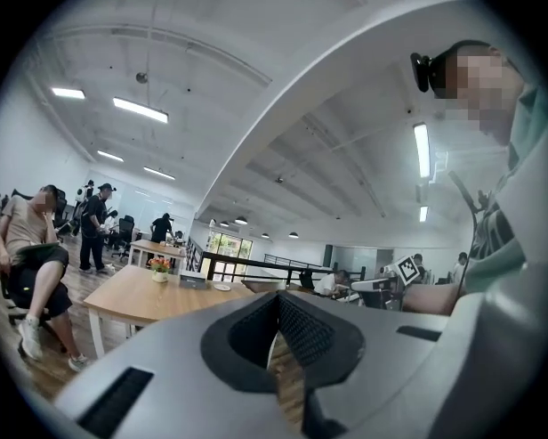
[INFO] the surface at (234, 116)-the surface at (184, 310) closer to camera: surface at (184, 310)
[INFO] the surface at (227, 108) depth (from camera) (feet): 7.4
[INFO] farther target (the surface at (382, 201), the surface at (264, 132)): surface at (382, 201)
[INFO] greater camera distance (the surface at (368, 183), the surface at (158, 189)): surface at (158, 189)
